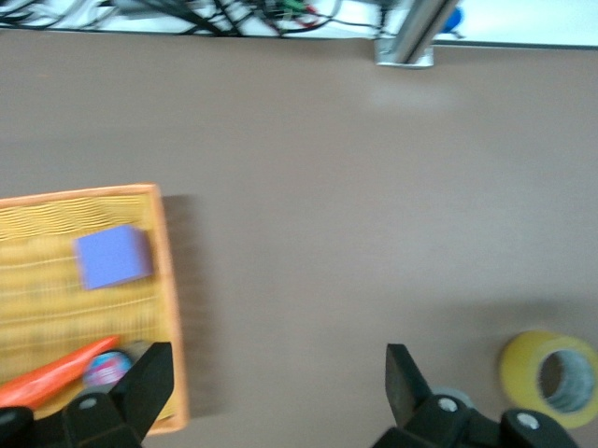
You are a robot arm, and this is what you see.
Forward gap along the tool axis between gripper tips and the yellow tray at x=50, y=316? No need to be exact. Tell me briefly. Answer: 11 inches ahead.
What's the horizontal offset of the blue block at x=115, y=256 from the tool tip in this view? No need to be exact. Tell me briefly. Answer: It's 8 inches to the left.
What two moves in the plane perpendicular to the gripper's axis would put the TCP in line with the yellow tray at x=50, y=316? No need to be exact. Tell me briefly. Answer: It's 12 inches to the left and 3 inches down.
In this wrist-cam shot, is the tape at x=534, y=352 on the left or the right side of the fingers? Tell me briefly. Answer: Looks like right.
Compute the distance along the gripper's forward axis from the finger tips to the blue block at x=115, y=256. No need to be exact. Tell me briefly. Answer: I'd say 10 inches.
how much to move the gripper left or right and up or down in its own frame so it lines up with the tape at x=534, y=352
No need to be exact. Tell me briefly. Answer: Shift 12 inches to the right and 5 inches down.
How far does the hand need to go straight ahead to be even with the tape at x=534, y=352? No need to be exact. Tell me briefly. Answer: Around 11 inches forward.
